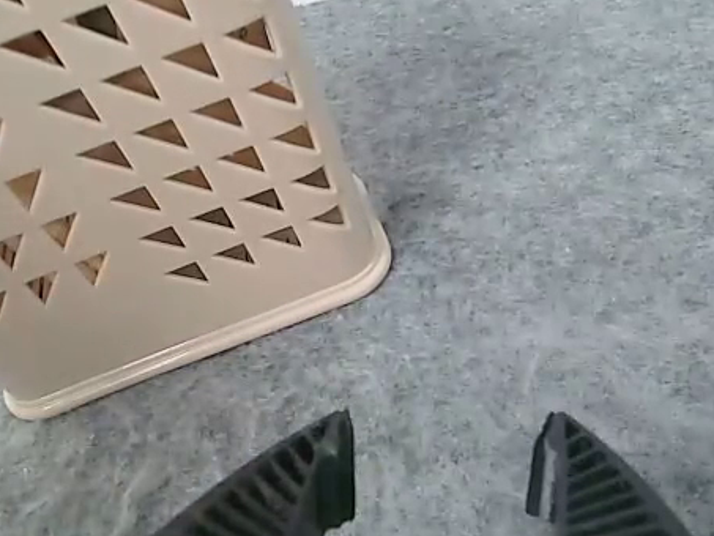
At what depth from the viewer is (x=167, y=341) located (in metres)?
0.247

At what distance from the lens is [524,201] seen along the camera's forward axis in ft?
0.835

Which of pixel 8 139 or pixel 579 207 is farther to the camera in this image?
pixel 579 207

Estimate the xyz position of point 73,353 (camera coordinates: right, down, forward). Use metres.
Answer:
(-0.093, 0.029, 0.241)

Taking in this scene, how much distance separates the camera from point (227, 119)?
20.9 cm

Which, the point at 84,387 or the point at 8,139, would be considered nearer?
the point at 8,139

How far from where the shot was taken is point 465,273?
229 mm

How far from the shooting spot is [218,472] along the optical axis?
20.7 cm

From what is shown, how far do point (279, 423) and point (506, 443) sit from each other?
0.068 metres

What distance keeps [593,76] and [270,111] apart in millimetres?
153

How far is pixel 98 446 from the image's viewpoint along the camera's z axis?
225 mm

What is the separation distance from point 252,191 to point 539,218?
0.098m

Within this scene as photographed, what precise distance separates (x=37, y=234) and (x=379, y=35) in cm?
21.0

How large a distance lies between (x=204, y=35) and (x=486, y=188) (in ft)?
0.393

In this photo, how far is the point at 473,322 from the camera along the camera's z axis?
0.216m

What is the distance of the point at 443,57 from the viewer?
1.101 ft

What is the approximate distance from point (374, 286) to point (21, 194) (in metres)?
0.108

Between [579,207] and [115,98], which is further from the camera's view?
[579,207]

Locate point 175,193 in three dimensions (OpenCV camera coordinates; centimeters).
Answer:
(-5.4, -2.2, 21.8)

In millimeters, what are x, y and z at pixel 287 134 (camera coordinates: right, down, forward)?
(-21, -40, 217)

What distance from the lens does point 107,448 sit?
0.224 metres

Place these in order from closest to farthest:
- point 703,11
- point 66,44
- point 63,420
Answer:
point 66,44 < point 63,420 < point 703,11

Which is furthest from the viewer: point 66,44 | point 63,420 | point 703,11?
point 703,11
